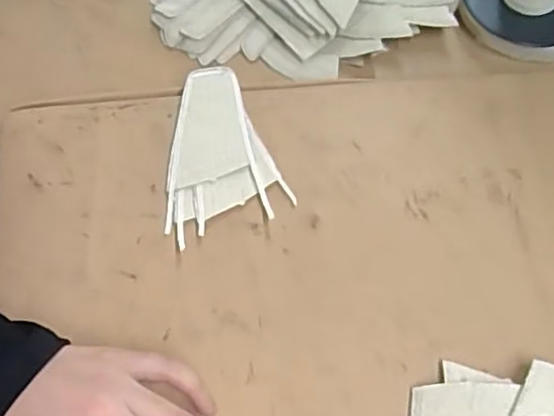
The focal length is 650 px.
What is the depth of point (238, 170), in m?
0.422
